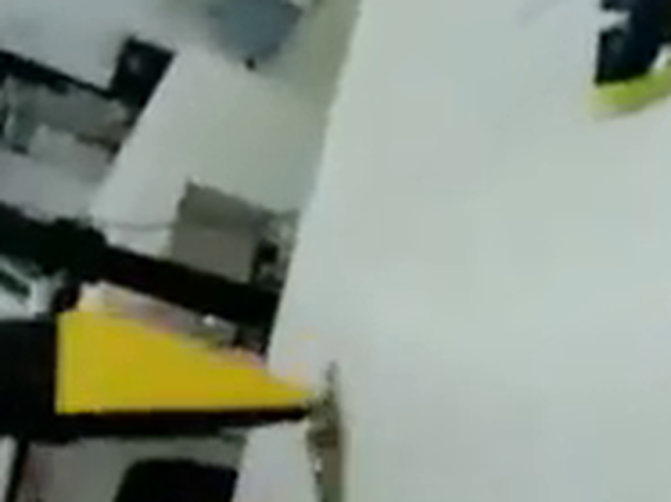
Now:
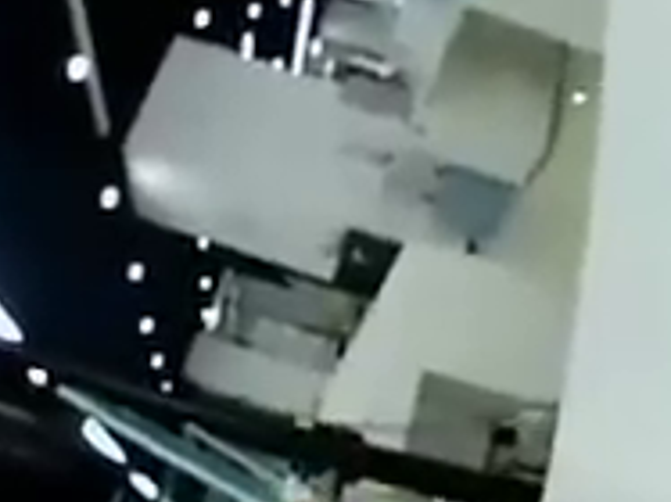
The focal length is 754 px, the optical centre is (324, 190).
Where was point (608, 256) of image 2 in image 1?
[365, 62]
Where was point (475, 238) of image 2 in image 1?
[254, 55]
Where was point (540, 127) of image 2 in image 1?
out of view
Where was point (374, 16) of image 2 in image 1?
out of view
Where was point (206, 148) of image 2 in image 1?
out of view
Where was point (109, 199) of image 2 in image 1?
out of view
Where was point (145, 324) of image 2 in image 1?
out of view
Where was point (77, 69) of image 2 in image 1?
out of view
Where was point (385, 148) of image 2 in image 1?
out of view
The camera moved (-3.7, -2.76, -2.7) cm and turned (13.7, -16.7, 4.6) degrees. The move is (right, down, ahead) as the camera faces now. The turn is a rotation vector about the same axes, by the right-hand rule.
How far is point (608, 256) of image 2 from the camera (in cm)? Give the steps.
Match in image 1: (365, 62)
Lens distortion: too large to triangulate
Estimated depth ≈ 61.9 cm
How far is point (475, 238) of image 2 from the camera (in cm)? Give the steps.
Match in image 1: (254, 55)
Lens distortion: small
Without the rotation = (254, 55) rotated by (-13.7, 16.7, -4.6) degrees = (473, 234)
Disparity in y = 234 − 238 = -4 px, too small to triangulate
Estimated depth ≈ 442.6 cm
